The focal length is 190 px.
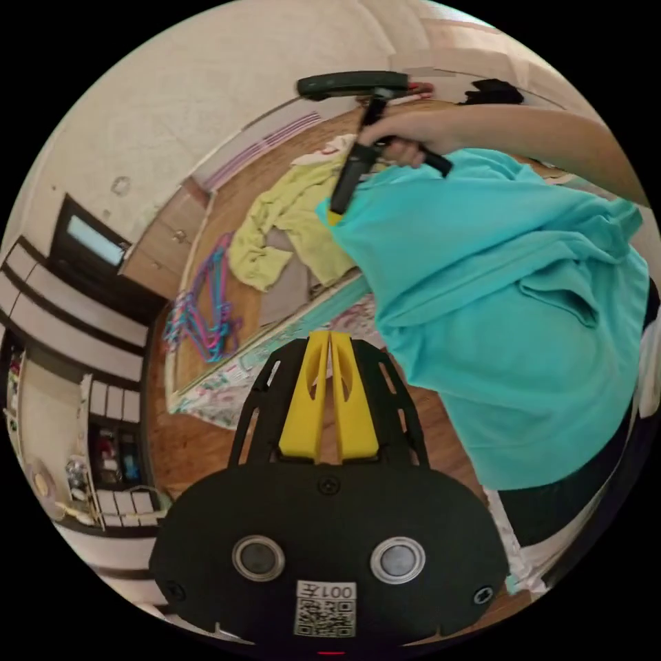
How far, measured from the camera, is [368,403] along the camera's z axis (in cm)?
7.7

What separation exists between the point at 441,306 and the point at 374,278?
120 mm

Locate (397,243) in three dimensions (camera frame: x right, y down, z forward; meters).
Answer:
(0.106, -0.152, 0.289)

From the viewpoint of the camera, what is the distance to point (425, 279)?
26.4 cm

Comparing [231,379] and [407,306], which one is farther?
[231,379]

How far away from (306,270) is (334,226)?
0.124 meters

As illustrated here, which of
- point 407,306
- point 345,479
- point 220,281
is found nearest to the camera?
point 345,479

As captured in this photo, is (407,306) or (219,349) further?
(219,349)

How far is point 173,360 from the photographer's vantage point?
61.9 centimetres

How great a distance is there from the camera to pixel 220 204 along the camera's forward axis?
123.6cm

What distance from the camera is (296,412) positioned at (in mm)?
73

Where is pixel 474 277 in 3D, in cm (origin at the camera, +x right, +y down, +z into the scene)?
(19.2, -7.9, 21.6)

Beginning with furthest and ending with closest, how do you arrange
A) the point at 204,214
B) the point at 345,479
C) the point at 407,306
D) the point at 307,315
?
the point at 204,214
the point at 307,315
the point at 407,306
the point at 345,479

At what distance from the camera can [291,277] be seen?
46.3 cm

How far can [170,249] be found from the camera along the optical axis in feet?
5.159

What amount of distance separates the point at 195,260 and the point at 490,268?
1276 millimetres

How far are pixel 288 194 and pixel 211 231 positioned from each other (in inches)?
28.62

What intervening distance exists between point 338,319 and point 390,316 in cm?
18.5

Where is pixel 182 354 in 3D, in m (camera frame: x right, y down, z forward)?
(-0.574, 0.071, 0.598)

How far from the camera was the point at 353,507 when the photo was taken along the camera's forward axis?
0.040 meters

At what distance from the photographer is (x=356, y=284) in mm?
384

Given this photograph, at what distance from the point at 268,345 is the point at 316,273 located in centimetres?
20.1

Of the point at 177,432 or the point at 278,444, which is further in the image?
the point at 177,432
